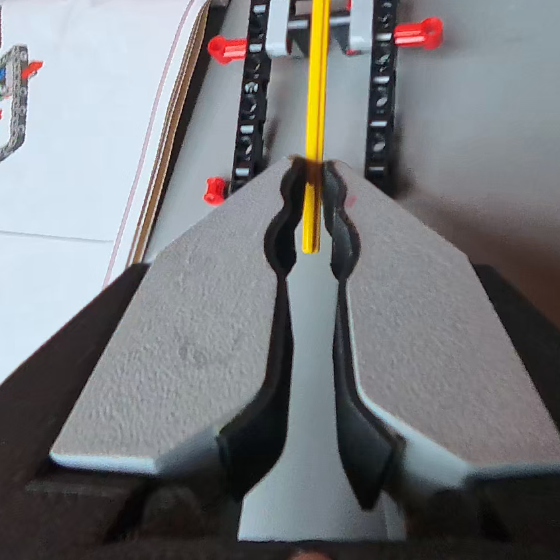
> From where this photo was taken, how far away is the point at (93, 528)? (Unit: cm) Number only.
6.3
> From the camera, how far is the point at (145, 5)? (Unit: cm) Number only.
23.0
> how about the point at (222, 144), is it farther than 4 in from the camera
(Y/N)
Y.
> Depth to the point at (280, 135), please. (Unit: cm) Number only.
20.0
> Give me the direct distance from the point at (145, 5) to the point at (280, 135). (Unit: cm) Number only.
9.6
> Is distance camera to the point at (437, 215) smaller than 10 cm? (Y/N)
N.
